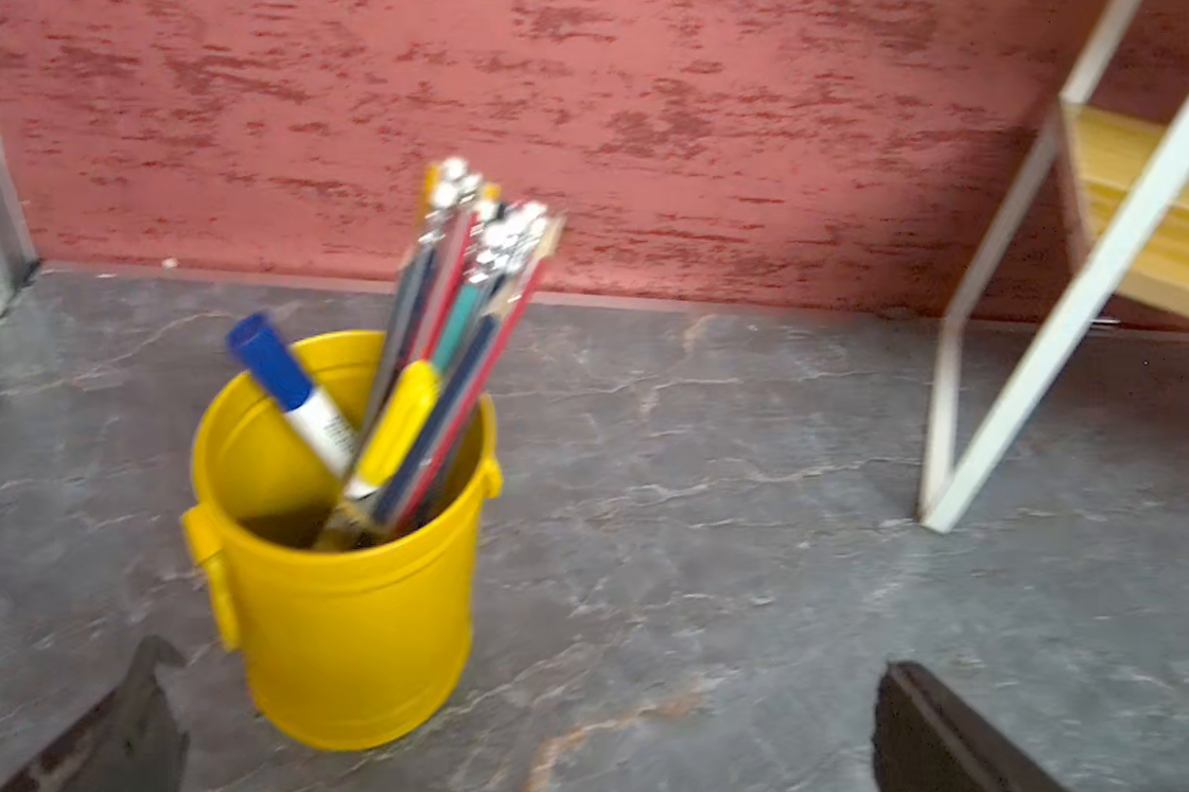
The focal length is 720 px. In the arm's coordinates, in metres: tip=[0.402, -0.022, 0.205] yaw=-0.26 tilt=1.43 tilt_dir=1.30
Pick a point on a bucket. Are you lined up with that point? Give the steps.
Bucket: pixel (349, 614)
Where the gripper would land if lowered straight down: below the image
Error right in the image ≈ -0.041 m
Error up in the image ≈ 0.077 m
Image right, in the arm's axes = (cos(yaw), sin(yaw)) = (cos(-0.26), sin(-0.26)) = (0.966, -0.257)
Image up, in the arm's axes = (-sin(yaw), cos(yaw)) = (0.257, 0.966)
Move = error right × image right + error up × image up = -0.041 × (0.966, -0.257) + 0.077 × (0.257, 0.966) = (-0.020, 0.085) m
New position = tip + move = (0.402, -0.022) + (-0.020, 0.085) = (0.382, 0.063) m
Distance to move = √((-0.020)² + 0.085²) = 0.087 m
Lined up (within 0.02 m)? 0.087 ≥ 0.02, so no
